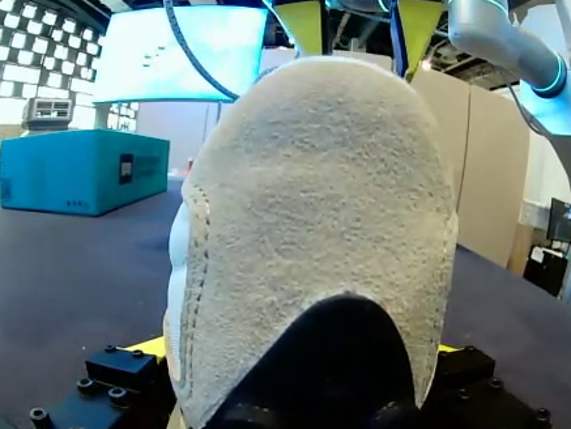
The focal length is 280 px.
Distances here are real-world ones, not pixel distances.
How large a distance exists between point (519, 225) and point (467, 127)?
1190 mm

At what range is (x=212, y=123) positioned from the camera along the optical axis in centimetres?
231.7

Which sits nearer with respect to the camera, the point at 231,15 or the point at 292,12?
the point at 292,12

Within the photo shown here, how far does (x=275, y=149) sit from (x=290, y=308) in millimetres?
33

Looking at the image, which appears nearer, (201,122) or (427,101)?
(427,101)

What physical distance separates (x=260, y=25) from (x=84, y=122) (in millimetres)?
2609

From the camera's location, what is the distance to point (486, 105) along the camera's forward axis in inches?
76.62

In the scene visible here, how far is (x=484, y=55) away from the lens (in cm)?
35.0

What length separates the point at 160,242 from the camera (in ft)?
0.98

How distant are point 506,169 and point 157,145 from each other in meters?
2.86

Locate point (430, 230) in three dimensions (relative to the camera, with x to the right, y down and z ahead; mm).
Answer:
(33, 3, 57)

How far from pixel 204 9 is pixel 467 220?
2705 millimetres

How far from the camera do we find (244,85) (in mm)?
1451

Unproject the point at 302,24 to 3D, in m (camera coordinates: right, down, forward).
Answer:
(0.006, -0.077, 0.092)

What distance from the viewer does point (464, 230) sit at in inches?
87.25

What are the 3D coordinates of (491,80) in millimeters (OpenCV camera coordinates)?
(3524, -2393, 3368)

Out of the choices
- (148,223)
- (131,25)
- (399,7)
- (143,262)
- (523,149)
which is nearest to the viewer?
(399,7)

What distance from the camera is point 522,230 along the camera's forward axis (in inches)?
81.03

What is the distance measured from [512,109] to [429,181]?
10.049 ft

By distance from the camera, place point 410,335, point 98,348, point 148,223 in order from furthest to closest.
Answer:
1. point 148,223
2. point 98,348
3. point 410,335

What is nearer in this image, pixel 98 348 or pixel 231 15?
pixel 98 348

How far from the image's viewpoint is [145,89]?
135.5cm

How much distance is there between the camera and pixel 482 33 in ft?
0.99
